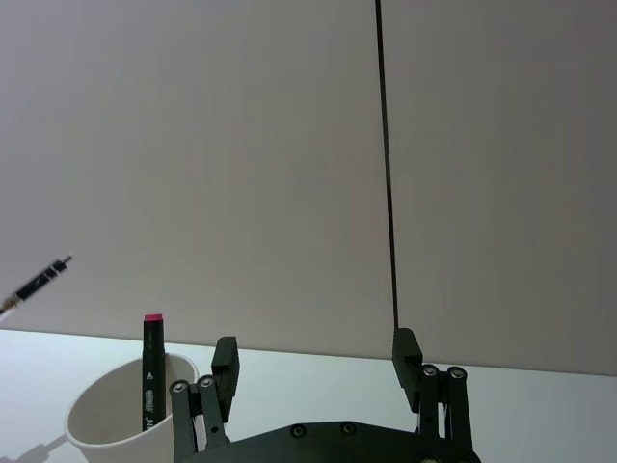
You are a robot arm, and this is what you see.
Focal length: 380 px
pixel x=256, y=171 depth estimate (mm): 393
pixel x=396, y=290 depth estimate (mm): 398
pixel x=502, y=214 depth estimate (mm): 338
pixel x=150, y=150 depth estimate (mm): 423
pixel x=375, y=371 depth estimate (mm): 419
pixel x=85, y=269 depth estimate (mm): 529
